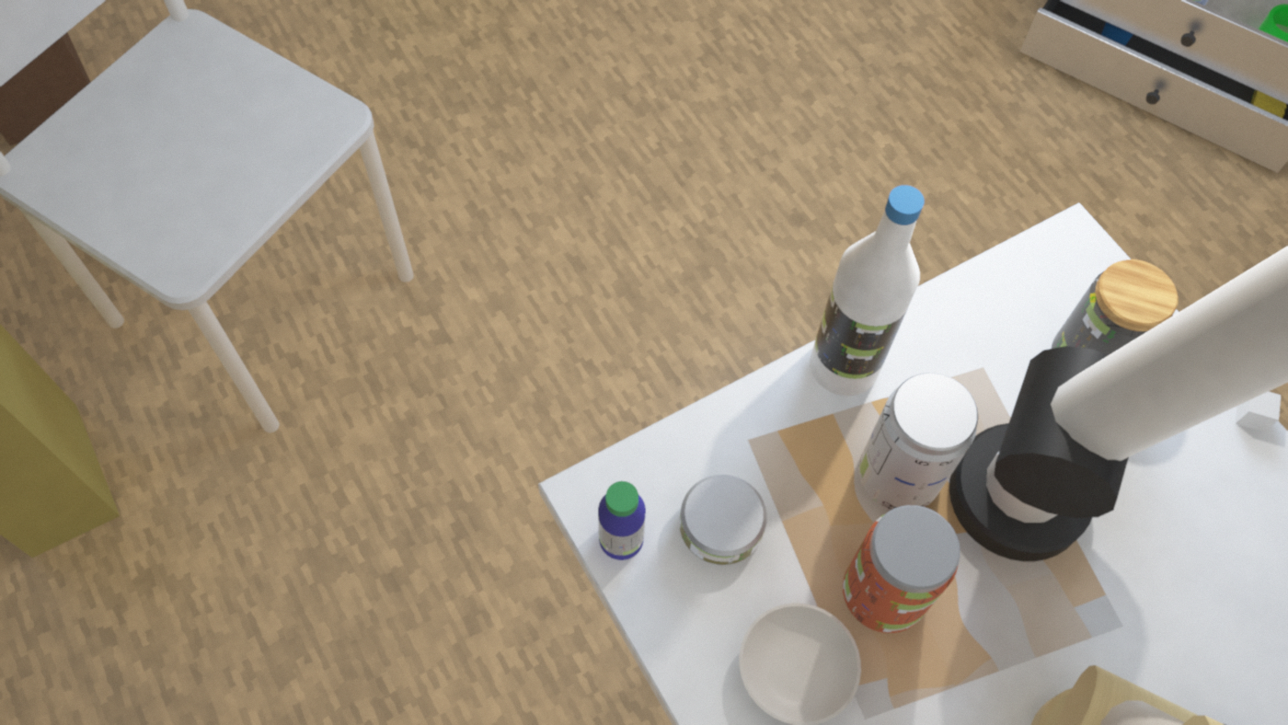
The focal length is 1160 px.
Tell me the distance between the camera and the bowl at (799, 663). 109.8 centimeters.
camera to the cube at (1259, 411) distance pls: 120.7 centimeters.
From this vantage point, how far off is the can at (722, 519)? 113.2 centimeters.
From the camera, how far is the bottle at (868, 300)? 107.2 centimeters.
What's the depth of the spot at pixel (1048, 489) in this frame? 103.1 centimeters.
